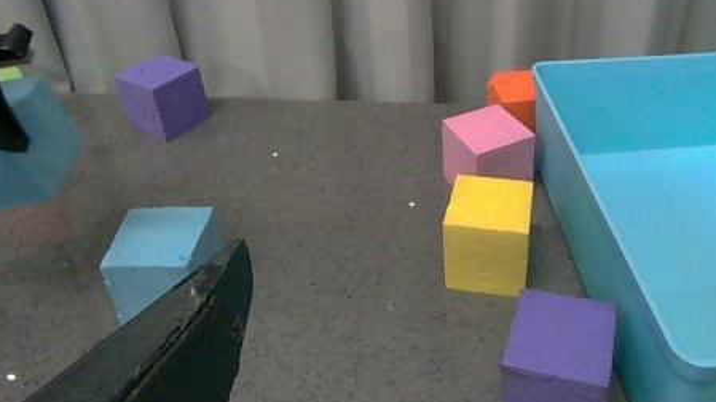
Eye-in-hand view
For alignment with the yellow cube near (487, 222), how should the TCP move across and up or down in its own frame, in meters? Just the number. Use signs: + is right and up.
(0.018, -0.213)
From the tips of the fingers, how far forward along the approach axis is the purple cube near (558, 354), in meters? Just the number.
0.159
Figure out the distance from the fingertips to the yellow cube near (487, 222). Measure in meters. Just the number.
0.341
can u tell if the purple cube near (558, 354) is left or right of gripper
right
